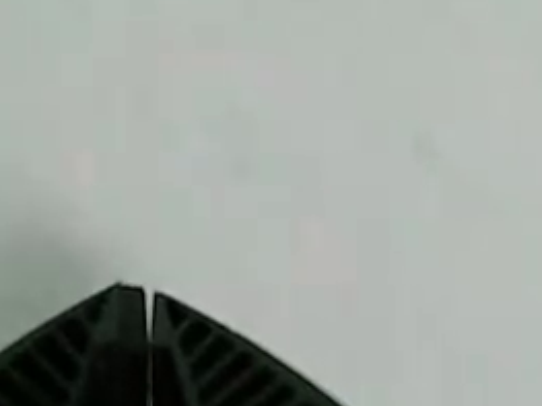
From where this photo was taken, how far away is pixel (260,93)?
Depth: 150 mm.
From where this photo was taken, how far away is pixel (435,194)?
Depth: 147 mm.
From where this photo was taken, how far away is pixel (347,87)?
Depth: 150 mm.
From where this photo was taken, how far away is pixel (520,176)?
Depth: 148 mm.
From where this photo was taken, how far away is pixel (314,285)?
Depth: 146 mm.
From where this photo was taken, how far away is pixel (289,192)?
Depth: 148 mm.
